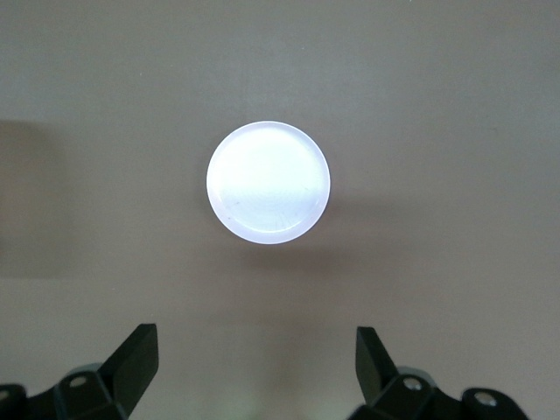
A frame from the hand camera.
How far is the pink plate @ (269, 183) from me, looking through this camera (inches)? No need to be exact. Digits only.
20

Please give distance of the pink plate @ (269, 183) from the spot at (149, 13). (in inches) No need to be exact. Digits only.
12

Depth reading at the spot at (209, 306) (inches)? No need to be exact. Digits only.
22

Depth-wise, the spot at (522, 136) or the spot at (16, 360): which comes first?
spot at (522, 136)

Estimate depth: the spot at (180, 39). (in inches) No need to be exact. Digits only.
19

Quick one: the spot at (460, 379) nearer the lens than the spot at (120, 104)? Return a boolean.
false

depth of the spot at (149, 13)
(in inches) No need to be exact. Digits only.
19

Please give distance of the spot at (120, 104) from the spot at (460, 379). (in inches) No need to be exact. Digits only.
28

